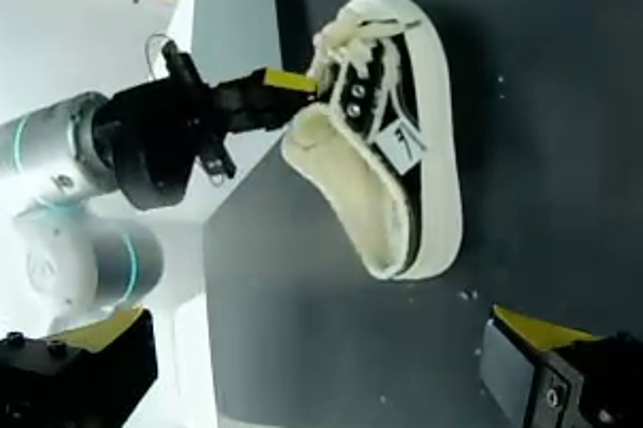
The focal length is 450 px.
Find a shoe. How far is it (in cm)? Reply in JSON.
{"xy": [373, 145], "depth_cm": 30.4}
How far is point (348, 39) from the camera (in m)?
0.34
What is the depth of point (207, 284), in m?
0.82
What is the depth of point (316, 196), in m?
0.52
